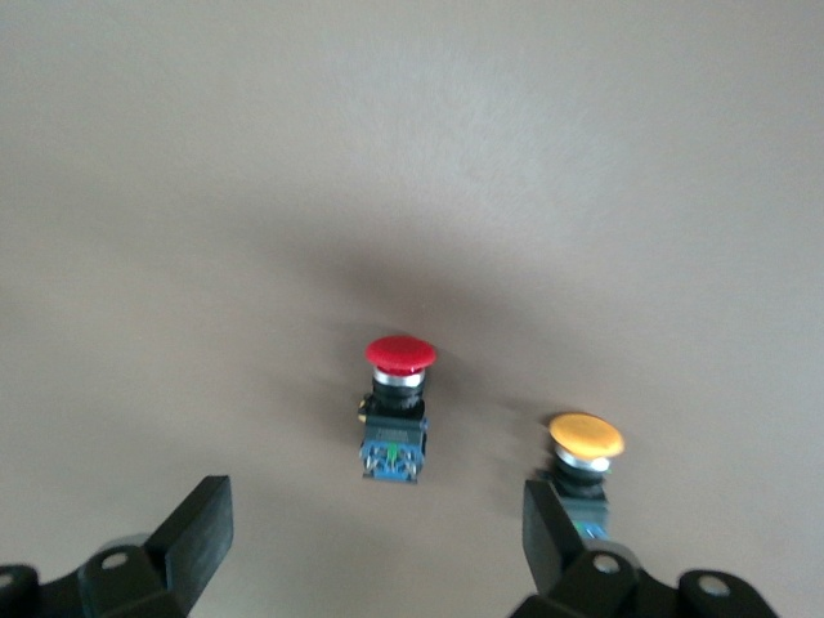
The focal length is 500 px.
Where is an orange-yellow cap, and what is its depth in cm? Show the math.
Position in the image: (583, 442)
Edge pixels: (552, 419), (621, 454)
Size in the image = √((621 − 552)² + (454 − 419)²) = 77 px
True size ≈ 4.1 cm
Depth = focal length × true size ÷ size in the image = 500 × 4.1 ÷ 77 = 26.6 cm
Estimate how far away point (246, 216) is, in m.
0.284
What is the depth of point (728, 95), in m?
0.255
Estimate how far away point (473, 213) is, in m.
0.276
